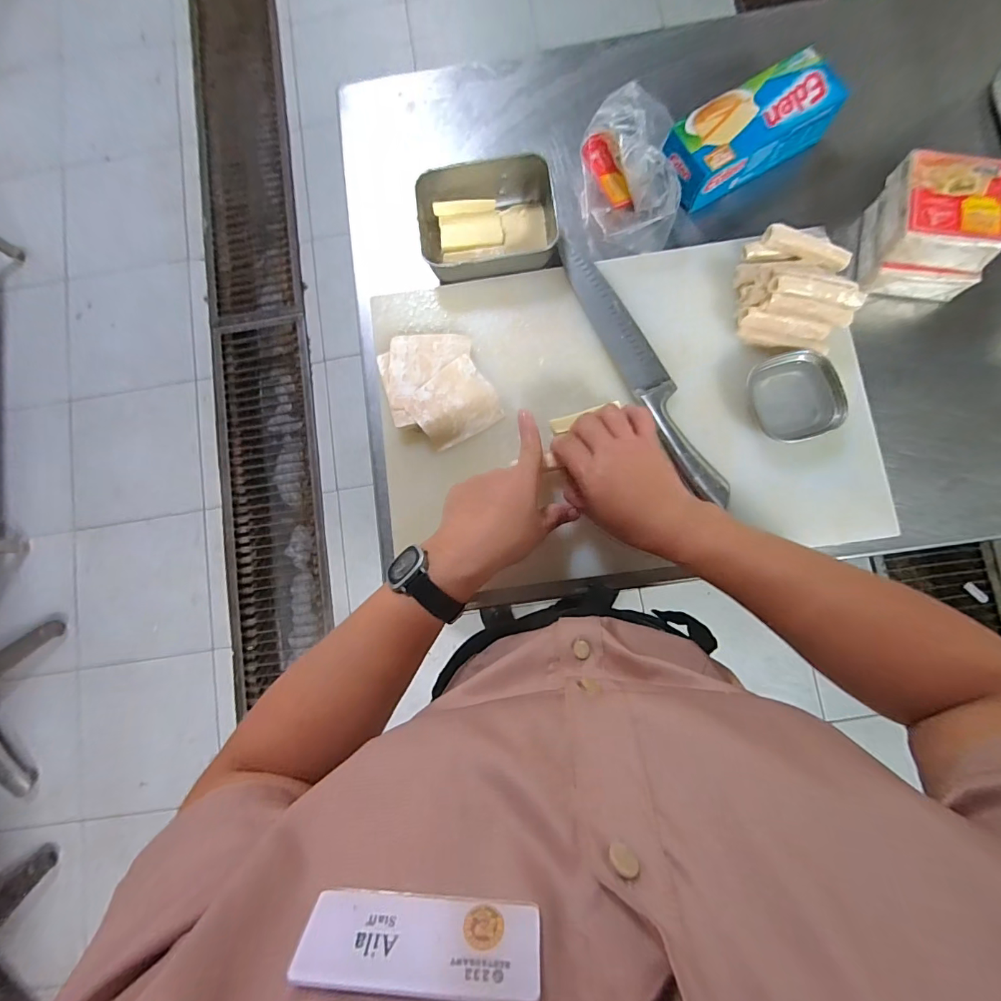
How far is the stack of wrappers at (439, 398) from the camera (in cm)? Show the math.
Opposite edges: (397, 335), (452, 446)
Actual span across the line of sight ≈ 11.9 cm
Span in the image = √((452 - 397)² + (446 - 335)²) = 124 px
Focal length ≈ 460 px
Depth = focal length × actual span / span in the image = 460 × 11.9 / 124 = 44.1 cm
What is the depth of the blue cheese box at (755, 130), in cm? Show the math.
Opposite edges: (676, 173), (842, 80)
Actual span across the line of sight ≈ 19.0 cm
Span in the image = √((842 - 676)² + (173 - 80)²) = 190 px
Depth = focal length × actual span / span in the image = 460 × 19.0 / 190 = 46.0 cm
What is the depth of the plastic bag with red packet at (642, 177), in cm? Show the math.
Opposite edges: (618, 88), (639, 253)
Actual span across the line of sight ≈ 16.7 cm
Span in the image = √((639 - 618)² + (253 - 88)²) = 166 px
Depth = focal length × actual span / span in the image = 460 × 16.7 / 166 = 46.3 cm
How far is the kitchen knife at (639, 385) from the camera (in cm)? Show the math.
Opposite edges: (561, 241), (725, 508)
Actual span across the line of sight ≈ 29.7 cm
Span in the image = √((725 - 561)² + (508 - 241)²) = 313 px
Depth = focal length × actual span / span in the image = 460 × 29.7 / 313 = 43.6 cm
